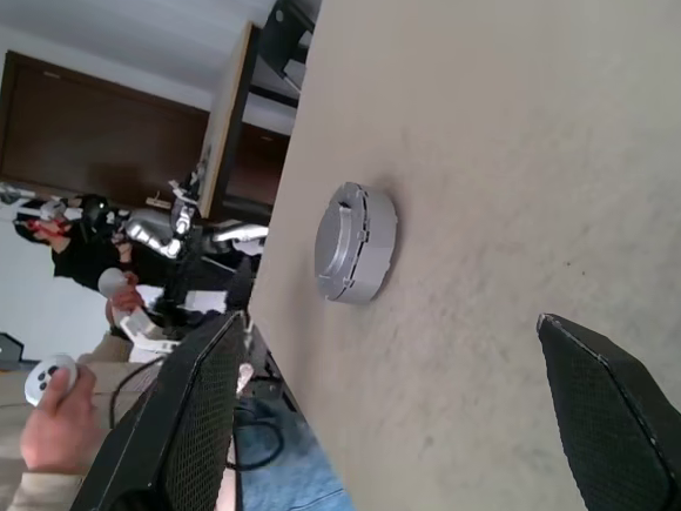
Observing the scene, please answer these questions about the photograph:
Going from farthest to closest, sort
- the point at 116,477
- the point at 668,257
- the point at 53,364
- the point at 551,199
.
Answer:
the point at 53,364, the point at 551,199, the point at 668,257, the point at 116,477

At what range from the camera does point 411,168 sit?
308 millimetres

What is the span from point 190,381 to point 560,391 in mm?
72

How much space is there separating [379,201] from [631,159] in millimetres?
173

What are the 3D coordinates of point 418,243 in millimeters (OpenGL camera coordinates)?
(47, 7, -285)

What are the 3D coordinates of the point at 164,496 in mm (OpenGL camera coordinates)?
(-23, -32, -61)

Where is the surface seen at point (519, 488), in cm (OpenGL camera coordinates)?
(7.0, -9.1, -18.2)

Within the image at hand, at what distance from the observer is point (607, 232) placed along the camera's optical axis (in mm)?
173

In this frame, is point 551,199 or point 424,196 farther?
point 424,196

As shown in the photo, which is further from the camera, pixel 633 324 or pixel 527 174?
pixel 527 174

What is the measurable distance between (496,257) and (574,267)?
44 mm

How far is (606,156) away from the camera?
0.180 m

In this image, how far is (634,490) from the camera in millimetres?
69

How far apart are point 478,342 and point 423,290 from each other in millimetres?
57

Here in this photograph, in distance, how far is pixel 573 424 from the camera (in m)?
0.089

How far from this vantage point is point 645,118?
0.169 meters

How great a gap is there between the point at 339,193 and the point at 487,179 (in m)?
0.134

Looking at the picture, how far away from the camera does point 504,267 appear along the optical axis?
0.218m

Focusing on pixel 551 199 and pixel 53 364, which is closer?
pixel 551 199

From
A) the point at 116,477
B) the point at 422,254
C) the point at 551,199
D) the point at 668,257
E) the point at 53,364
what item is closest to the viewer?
the point at 116,477

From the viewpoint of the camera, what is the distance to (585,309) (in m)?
0.174

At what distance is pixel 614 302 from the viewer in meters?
0.164
